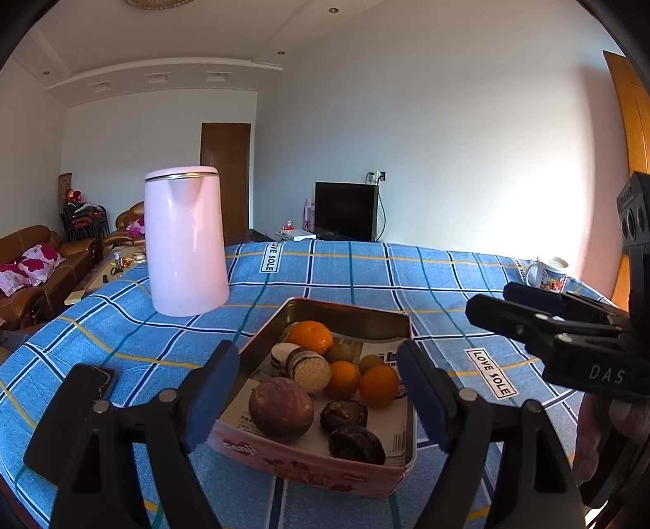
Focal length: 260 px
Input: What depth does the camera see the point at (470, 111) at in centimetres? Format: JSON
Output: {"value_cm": 110.1}
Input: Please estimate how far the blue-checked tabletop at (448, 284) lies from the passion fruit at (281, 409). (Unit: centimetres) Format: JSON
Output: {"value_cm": 43.6}
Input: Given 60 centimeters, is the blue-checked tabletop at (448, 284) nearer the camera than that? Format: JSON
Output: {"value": true}
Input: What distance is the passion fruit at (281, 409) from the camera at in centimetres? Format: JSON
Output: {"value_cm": 14.7}
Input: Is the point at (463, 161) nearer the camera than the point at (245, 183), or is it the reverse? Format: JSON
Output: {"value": "point at (463, 161)"}
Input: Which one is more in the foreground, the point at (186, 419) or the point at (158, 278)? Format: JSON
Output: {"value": "point at (186, 419)"}
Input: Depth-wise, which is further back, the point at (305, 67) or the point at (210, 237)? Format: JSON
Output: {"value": "point at (305, 67)"}
